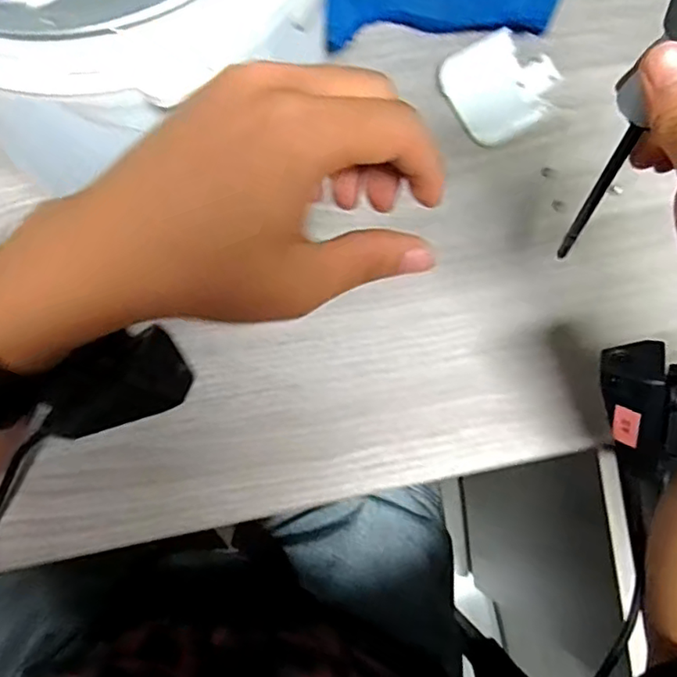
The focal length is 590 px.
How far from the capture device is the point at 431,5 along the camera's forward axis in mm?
407

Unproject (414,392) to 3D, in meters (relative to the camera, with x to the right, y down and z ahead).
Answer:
(0.049, 0.034, 0.377)

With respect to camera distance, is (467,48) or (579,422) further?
(467,48)

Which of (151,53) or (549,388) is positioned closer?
(151,53)

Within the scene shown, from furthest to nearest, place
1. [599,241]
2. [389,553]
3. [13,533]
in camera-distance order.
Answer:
1. [389,553]
2. [599,241]
3. [13,533]

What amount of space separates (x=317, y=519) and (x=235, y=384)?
0.704 feet

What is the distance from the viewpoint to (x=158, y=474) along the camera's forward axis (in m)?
0.358

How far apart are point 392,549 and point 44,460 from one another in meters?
0.284

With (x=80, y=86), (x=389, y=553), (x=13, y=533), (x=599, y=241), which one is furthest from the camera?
(x=389, y=553)

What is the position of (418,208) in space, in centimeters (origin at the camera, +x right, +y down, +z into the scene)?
(5.5, -9.0, 40.7)

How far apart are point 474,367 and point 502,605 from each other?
0.773 meters

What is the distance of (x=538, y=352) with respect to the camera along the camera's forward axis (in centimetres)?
38.6

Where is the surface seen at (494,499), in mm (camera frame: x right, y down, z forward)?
(269, 279, 1015)

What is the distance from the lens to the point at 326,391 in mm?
372

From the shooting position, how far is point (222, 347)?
1.229ft

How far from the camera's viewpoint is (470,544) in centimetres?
103.7

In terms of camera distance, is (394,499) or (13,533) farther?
(394,499)

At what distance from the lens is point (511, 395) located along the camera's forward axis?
38.0cm

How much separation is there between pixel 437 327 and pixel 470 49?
201 mm

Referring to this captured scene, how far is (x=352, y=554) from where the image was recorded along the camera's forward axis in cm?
49.5

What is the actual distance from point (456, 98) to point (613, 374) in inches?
8.96

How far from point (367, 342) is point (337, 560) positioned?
21.7cm

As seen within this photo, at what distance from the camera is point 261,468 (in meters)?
0.362
